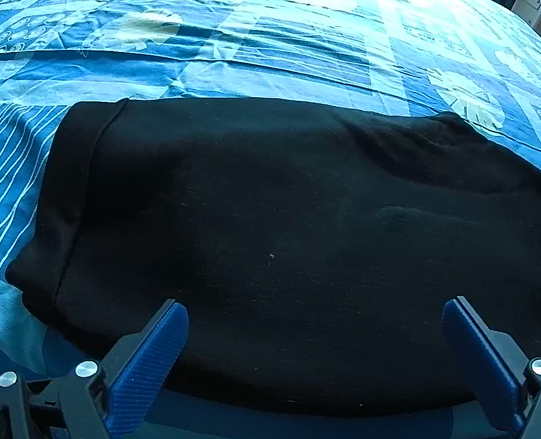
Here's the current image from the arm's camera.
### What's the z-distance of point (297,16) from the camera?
14.8 in

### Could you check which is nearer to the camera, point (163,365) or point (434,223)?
point (163,365)

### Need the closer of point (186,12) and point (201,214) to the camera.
point (201,214)

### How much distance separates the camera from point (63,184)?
6.2 in

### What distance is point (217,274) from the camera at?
5.6 in

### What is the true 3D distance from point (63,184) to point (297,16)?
14.5 in

